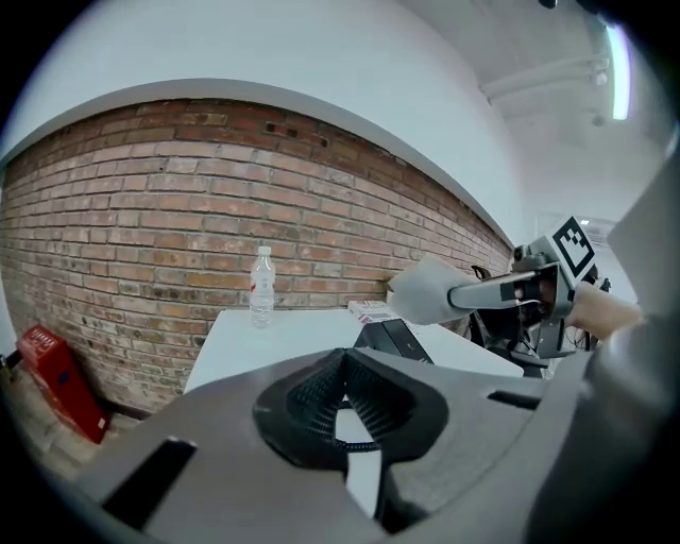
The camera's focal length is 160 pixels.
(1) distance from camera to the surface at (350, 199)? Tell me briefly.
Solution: Looks like 58.5 cm.
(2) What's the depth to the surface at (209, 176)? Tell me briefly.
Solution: 37.3 cm, roughly.
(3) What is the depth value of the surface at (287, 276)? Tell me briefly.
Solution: About 54.4 cm.
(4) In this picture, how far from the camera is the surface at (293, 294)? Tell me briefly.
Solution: Approximately 56.7 cm.
